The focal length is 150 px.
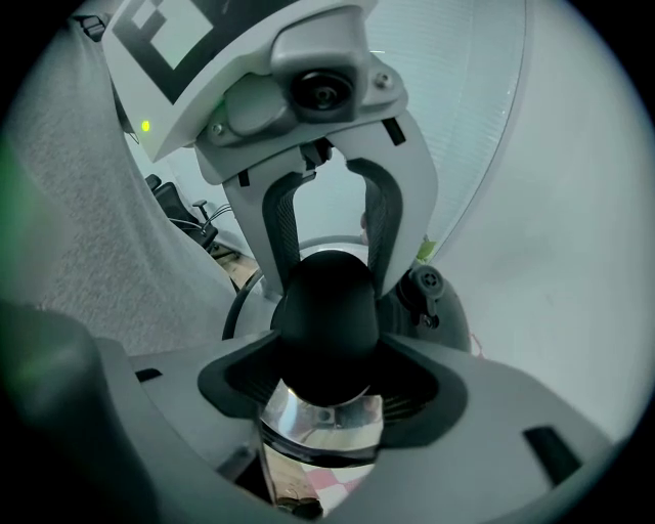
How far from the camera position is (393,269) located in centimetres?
9.1

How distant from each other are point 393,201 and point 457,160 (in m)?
0.570

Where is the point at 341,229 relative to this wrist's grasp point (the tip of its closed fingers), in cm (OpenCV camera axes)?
(7.1, -20.9, 68.3)

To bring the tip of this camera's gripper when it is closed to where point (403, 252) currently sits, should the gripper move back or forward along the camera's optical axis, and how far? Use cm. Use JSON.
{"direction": "back", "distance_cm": 2.3}

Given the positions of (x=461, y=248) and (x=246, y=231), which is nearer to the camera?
(x=246, y=231)

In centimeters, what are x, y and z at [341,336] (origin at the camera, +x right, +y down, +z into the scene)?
(0.8, 5.0, 9.5)

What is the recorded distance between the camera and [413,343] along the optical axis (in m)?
0.079

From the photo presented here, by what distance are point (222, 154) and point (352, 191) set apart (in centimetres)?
62.3

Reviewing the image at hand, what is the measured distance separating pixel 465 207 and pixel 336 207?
21.27 inches

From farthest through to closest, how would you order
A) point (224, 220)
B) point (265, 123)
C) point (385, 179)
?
point (224, 220) > point (385, 179) > point (265, 123)

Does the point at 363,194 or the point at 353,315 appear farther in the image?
the point at 363,194

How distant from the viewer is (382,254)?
0.293 ft

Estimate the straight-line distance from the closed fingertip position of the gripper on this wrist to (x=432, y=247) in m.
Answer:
0.453

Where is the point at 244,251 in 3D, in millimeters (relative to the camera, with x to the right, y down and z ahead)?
(-889, -92, 1510)

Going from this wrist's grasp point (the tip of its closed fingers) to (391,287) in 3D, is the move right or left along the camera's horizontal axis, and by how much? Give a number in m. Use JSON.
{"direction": "right", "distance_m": 0.049}

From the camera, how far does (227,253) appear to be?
5.001 ft

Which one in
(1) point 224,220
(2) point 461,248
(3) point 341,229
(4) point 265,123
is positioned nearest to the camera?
(4) point 265,123

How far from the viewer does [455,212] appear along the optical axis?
0.494m

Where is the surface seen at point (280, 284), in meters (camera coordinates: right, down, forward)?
(-0.034, 0.017, 0.107)

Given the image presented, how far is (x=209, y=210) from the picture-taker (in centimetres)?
123.5

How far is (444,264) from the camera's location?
642 mm

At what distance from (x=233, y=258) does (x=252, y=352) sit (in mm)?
1773

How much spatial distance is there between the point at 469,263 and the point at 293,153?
817mm

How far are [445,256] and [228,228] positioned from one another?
169.0 centimetres

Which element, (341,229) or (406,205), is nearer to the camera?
(406,205)

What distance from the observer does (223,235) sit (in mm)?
1473

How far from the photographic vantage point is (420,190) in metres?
0.065
